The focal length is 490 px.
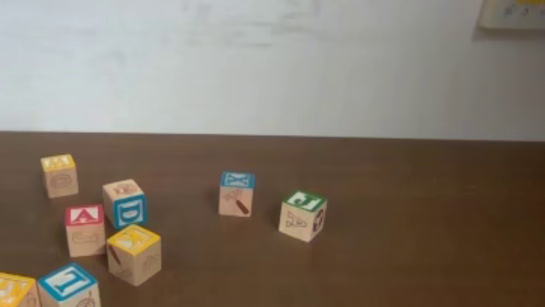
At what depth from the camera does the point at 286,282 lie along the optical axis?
0.381 meters

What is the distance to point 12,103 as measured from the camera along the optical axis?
581 mm

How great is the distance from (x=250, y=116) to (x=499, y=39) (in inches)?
12.22

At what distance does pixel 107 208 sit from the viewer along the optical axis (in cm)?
42.7

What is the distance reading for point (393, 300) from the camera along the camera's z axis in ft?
1.240

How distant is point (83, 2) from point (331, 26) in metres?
0.291

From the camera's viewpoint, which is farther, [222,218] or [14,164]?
[14,164]

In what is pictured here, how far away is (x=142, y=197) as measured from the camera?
0.423 meters

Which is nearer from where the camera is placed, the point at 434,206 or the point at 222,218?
the point at 222,218

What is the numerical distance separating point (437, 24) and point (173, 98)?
0.326m

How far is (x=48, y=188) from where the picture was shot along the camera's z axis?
0.455 metres

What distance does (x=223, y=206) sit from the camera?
46.1 centimetres

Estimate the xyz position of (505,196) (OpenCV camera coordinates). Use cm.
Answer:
(24.1, 4.7, 55.4)

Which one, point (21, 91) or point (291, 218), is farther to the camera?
point (21, 91)

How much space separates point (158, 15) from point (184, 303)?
35.6cm

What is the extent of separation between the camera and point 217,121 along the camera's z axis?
0.636 meters

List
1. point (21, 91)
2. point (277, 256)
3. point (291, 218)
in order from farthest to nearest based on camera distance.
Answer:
point (21, 91)
point (291, 218)
point (277, 256)

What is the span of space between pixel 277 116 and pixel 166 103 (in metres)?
0.144

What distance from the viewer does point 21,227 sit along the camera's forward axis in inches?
15.99

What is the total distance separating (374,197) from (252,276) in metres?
0.191

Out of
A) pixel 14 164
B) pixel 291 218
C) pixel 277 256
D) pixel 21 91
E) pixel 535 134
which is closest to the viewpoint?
pixel 277 256

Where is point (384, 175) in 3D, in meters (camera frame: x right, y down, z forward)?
(0.122, 0.025, 0.572)

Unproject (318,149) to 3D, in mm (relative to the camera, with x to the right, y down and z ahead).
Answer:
(54, -4, 623)
